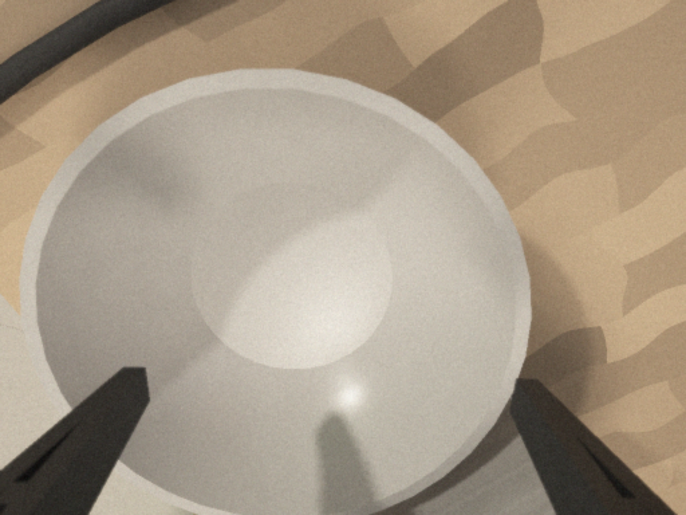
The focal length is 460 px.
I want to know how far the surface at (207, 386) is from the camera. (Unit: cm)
Its depth is about 12.3 centimetres.
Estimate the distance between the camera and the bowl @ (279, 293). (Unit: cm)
Maybe 12.2 centimetres.
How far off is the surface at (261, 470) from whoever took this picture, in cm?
That's 11.7 centimetres.
